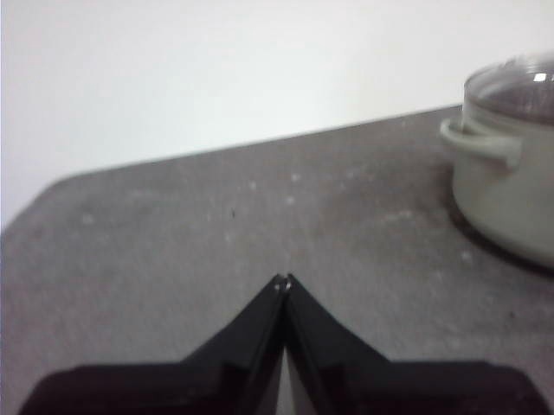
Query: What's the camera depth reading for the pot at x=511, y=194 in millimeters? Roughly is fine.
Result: From the lens, the pot at x=511, y=194 is about 321 millimeters away.
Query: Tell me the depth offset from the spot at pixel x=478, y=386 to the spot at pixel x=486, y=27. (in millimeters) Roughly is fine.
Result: With the spot at pixel x=478, y=386 set to zero depth, the spot at pixel x=486, y=27 sits at 665 millimeters.
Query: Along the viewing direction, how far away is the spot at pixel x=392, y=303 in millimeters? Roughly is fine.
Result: The distance between the lens and the spot at pixel x=392, y=303 is 336 millimeters.
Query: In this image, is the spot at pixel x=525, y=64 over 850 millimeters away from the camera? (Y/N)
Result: N
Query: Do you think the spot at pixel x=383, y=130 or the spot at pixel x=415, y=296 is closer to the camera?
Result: Of the two, the spot at pixel x=383, y=130 and the spot at pixel x=415, y=296, the one nearest the camera is the spot at pixel x=415, y=296.
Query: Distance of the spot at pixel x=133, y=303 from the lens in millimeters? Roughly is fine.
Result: The spot at pixel x=133, y=303 is at a depth of 387 millimeters.
